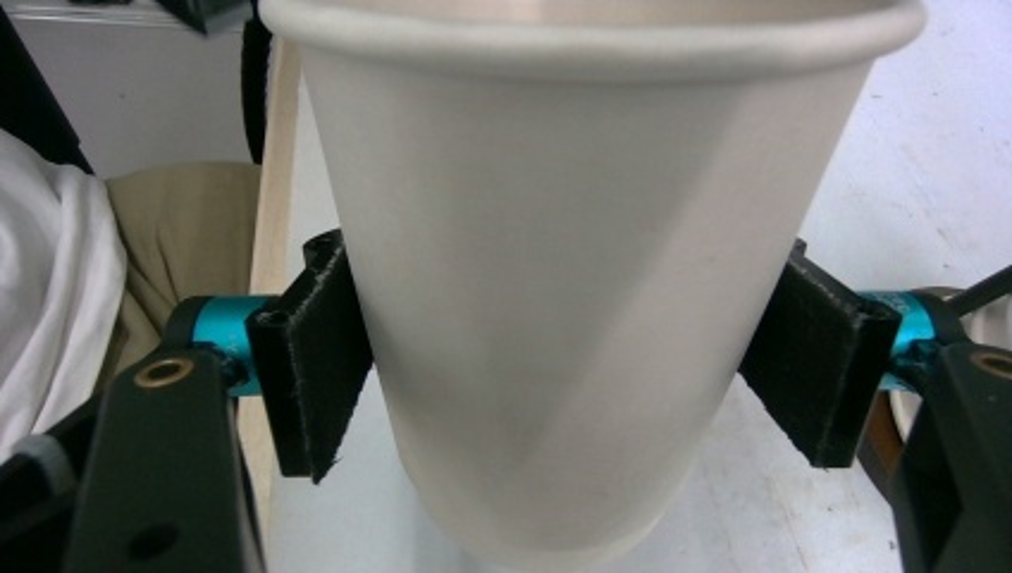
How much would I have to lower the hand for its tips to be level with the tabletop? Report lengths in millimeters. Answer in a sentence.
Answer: The tips are 79 mm up.
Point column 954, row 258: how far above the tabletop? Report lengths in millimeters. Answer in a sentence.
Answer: Its height is 0 mm.
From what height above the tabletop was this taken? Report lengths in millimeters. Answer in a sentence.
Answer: The camera is at 179 mm.
